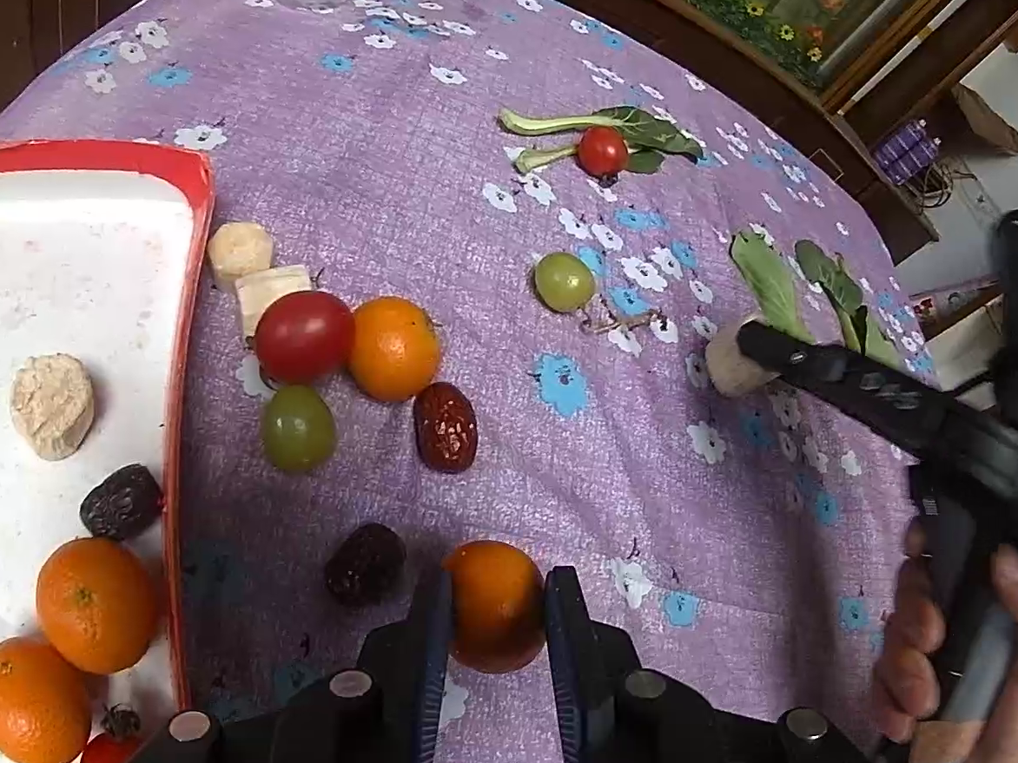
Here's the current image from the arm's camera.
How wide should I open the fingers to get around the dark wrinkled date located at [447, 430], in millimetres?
21 mm
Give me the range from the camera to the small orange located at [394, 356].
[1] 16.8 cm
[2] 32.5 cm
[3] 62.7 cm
[1] 16.8 cm
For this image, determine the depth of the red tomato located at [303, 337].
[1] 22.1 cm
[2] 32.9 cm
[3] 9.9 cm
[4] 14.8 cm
[4] 14.8 cm
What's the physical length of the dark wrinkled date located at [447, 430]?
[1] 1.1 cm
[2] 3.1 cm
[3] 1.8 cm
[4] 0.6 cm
[2] 3.1 cm
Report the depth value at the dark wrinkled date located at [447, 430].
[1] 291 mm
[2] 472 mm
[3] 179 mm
[3] 179 mm
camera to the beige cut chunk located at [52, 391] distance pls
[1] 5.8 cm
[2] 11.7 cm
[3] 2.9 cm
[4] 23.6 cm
[2] 11.7 cm
